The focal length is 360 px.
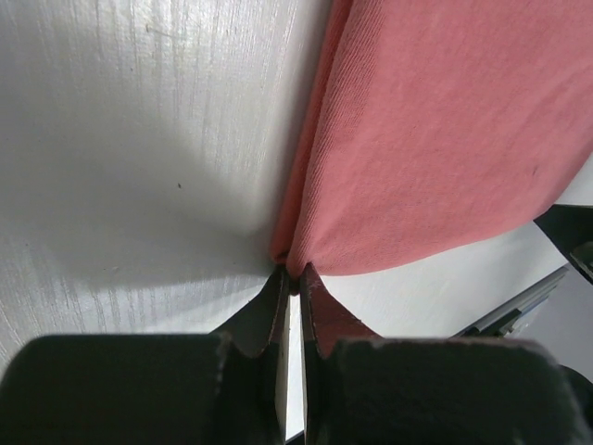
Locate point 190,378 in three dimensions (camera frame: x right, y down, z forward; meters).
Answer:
(-0.009, 0.013, 0.032)

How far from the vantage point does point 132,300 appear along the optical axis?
0.372ft

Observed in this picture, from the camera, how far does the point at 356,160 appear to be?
0.13 metres

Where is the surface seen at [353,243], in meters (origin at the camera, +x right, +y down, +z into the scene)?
(0.025, 0.005, 0.155)

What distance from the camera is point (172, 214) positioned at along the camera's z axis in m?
0.10

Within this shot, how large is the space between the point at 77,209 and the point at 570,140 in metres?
0.28

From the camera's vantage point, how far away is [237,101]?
9.5 cm

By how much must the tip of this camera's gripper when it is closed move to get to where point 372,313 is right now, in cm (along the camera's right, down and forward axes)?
(5.2, 3.6, 8.4)

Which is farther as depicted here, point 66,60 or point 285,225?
point 285,225

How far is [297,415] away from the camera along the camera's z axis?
10.43 inches

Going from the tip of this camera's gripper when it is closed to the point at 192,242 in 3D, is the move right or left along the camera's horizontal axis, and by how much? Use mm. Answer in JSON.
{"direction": "left", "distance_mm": 30}

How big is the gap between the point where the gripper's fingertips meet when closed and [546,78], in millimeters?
151

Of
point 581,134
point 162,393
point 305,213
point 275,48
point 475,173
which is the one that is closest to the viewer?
point 162,393

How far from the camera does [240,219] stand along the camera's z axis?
0.12 meters

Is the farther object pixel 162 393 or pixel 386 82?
pixel 386 82

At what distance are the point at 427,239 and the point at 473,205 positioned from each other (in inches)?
1.39

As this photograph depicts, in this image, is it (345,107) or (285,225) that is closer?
(345,107)

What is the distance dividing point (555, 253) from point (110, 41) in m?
0.61

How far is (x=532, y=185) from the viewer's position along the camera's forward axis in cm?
23.3

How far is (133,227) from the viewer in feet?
0.33

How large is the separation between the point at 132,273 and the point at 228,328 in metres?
0.04

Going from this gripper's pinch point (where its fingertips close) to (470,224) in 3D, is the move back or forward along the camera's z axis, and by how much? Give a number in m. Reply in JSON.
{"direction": "forward", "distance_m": 0.062}

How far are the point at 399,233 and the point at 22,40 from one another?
5.94 inches

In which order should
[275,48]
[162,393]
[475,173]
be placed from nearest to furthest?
[162,393] < [275,48] < [475,173]

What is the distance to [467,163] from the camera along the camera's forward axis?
0.17m

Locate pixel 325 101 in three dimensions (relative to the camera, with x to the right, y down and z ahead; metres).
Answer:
(0.009, -0.038, 0.106)

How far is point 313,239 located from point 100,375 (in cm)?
10.6
